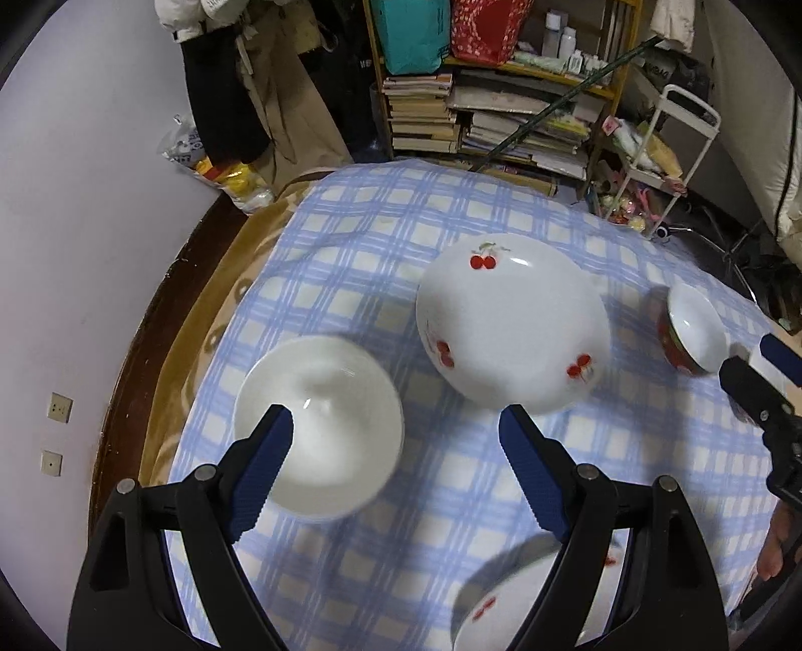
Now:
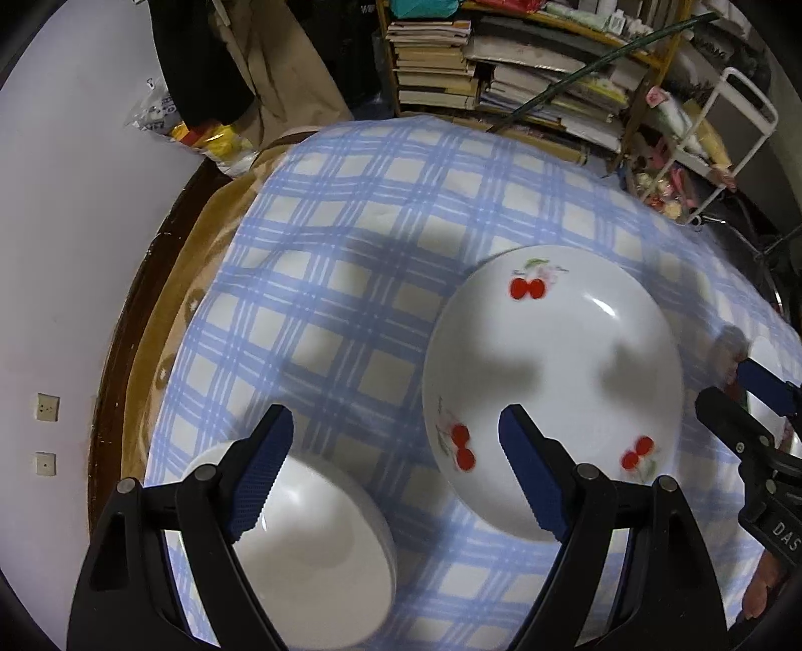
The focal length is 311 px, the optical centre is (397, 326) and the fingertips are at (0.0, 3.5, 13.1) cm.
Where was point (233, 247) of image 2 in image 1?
[276, 249]
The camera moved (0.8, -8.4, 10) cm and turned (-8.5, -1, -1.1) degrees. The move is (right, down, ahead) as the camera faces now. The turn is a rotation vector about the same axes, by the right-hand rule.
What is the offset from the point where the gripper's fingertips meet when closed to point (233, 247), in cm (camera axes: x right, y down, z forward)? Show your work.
Same point in image 1: (276, 249)
Lens distortion: noticeable, but triangulation still works here
With the camera's turn undone = (276, 249) rotated by (8.5, 1, 1.1) degrees = (278, 196)
Shift in y = 196 − 247 = -51 px
Pixels from centre = 196 − 326 = -130 px
Depth = (focal length × move down − pixels from centre × move ahead) / shift = (311 × (-8.4) − (-130) × 10) / (-51) = (-2612.4 − (-1300)) / (-51) = -1312.4 / (-51) = 25.7 cm
Right of the camera ≈ -15.5 cm
Down from the camera ≈ -7.5 cm
Offset = (right, down, depth) − fingertips = (-15.5, -7.5, 25.7) − (0.0, 3.5, 13.1) = (-15.5, -11.0, 12.6) cm
Between the fingers? no
